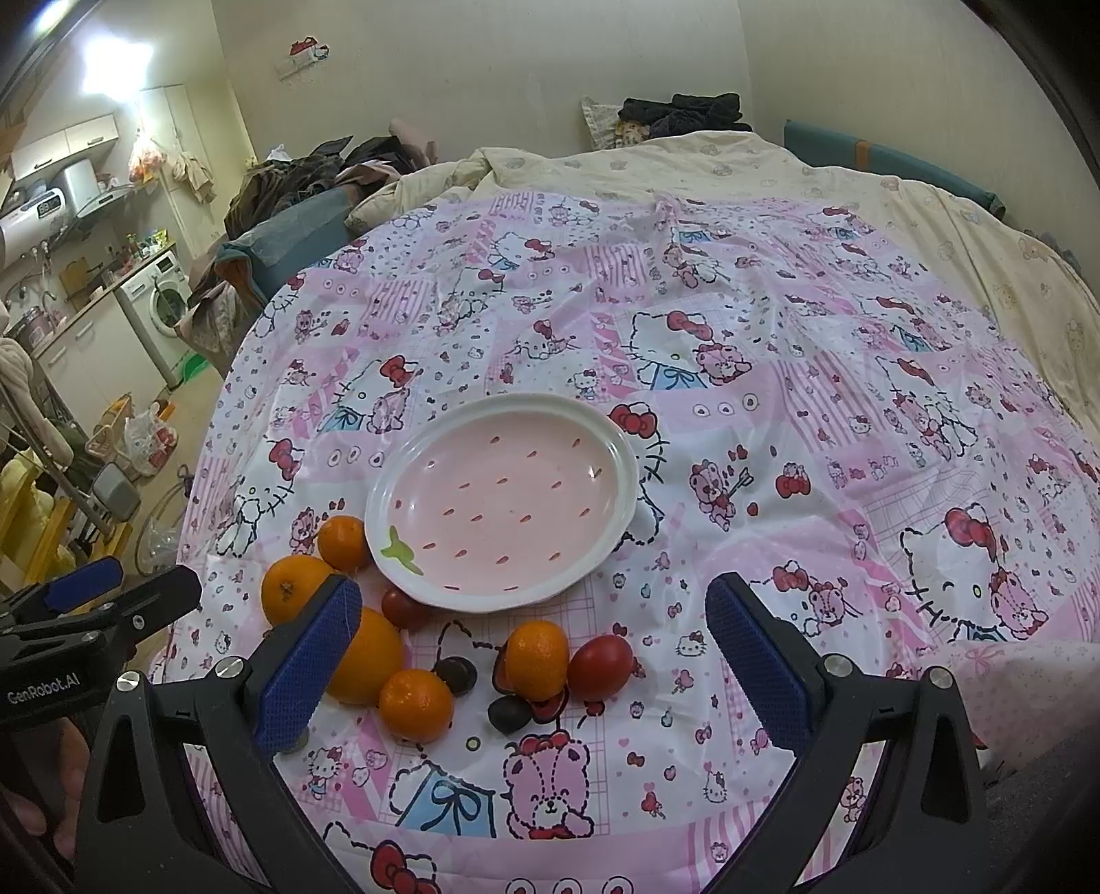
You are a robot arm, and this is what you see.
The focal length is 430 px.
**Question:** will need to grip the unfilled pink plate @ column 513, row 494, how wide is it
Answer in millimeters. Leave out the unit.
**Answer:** 197

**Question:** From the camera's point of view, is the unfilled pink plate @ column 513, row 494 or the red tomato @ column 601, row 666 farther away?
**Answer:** unfilled pink plate

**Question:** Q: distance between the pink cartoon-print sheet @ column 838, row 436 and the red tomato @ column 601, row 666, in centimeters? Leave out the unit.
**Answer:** 25.7

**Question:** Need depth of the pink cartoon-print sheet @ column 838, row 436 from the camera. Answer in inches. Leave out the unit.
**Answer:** 10.9

